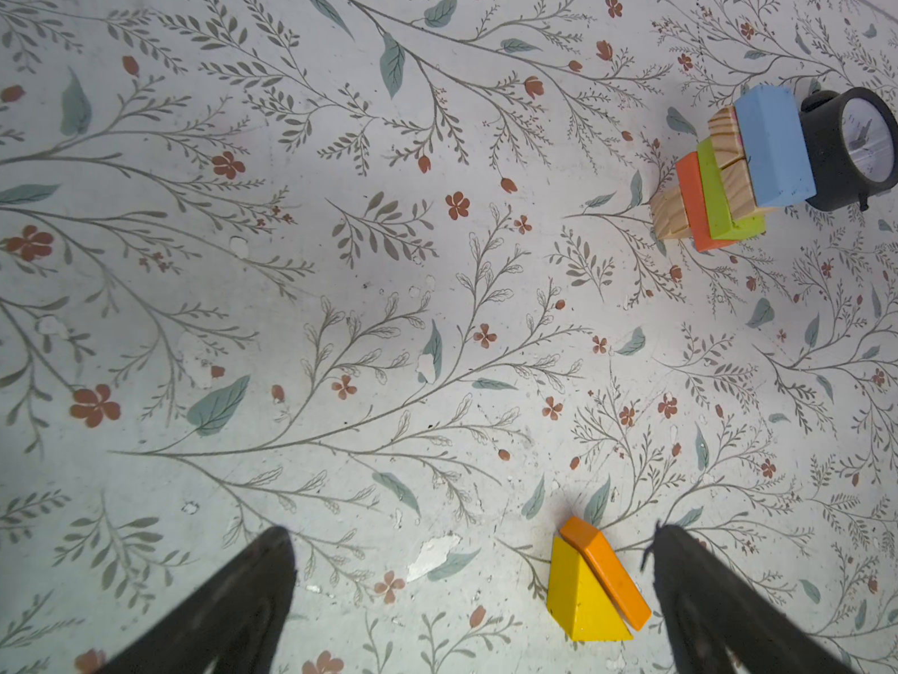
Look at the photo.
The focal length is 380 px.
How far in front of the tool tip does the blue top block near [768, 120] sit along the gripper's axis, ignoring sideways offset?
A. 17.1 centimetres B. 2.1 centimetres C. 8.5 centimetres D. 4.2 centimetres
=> A
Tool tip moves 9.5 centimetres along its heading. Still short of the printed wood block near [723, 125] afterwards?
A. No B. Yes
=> B
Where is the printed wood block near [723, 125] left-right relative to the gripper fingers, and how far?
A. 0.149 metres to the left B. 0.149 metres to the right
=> B
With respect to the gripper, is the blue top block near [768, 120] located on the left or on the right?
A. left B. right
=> B
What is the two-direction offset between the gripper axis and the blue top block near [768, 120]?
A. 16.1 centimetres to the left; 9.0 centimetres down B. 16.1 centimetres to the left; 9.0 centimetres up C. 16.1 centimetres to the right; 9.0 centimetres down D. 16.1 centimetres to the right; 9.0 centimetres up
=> D
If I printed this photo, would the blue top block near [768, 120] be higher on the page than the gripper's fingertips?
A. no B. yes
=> B
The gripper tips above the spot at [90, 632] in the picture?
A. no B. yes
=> B
